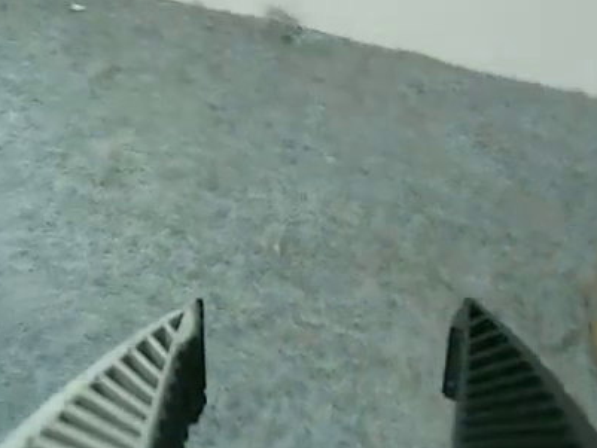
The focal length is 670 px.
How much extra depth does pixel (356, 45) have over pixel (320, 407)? 15.7 centimeters
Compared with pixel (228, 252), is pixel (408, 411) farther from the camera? no
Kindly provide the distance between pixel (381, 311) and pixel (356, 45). 18.6 centimeters
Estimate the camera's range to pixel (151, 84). 34.0 centimeters
